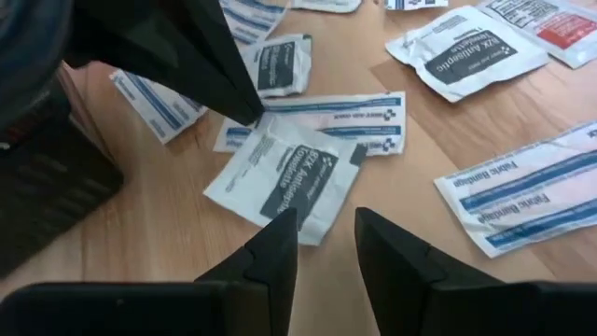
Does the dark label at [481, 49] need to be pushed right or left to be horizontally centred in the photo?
Left.
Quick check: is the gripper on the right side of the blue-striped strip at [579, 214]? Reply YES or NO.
NO.
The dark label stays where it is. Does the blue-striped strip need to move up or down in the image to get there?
Up.
